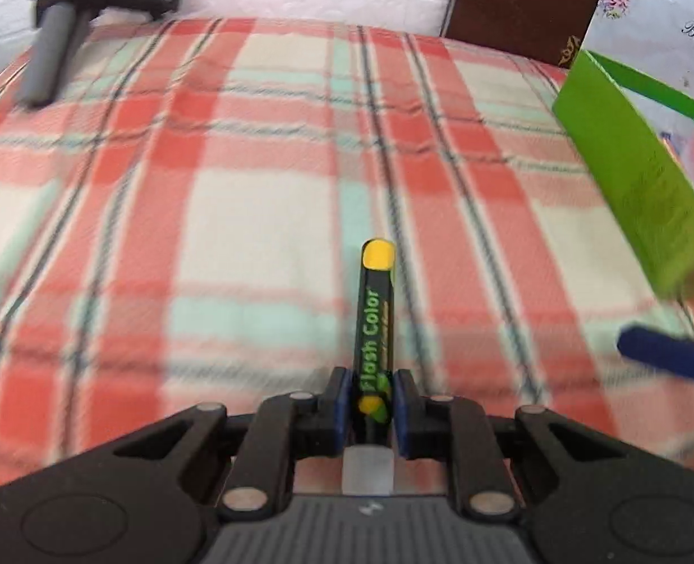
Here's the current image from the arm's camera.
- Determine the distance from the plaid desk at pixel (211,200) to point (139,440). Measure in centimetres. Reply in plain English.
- distance from the plaid desk at pixel (211,200) to point (139,440) is roughly 15.5 centimetres
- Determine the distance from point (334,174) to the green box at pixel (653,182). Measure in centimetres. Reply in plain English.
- distance from point (334,174) to the green box at pixel (653,182) is roughly 20.3 centimetres
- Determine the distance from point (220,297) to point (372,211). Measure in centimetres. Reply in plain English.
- distance from point (220,297) to point (372,211) is roughly 9.3 centimetres
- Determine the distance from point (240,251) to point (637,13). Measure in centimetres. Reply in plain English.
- distance from point (240,251) to point (637,13) is roughly 54.1 centimetres
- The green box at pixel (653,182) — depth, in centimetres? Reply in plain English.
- The green box at pixel (653,182) lies at roughly 21.1 centimetres from the camera.
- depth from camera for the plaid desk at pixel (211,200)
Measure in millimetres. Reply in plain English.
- Relative to the camera, the plaid desk at pixel (211,200) sits at a depth of 211 millimetres.
